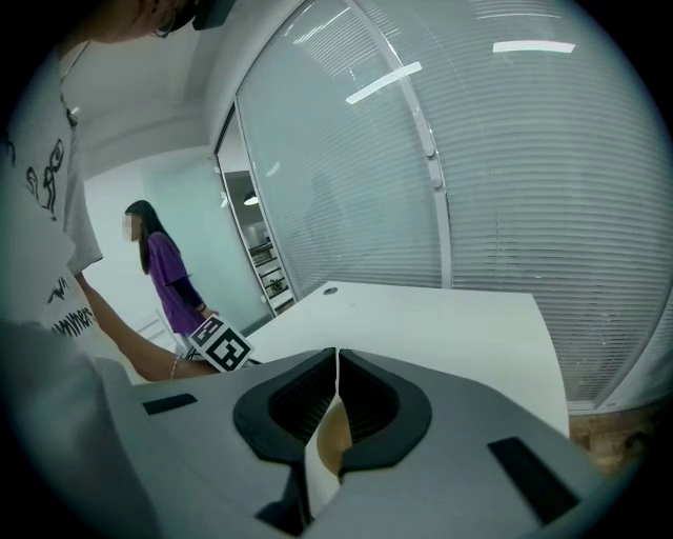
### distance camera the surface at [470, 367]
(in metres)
Depth: 0.206m.

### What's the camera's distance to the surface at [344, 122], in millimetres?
Looks like 498mm.

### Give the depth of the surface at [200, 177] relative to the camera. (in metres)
I'd say 1.317m.

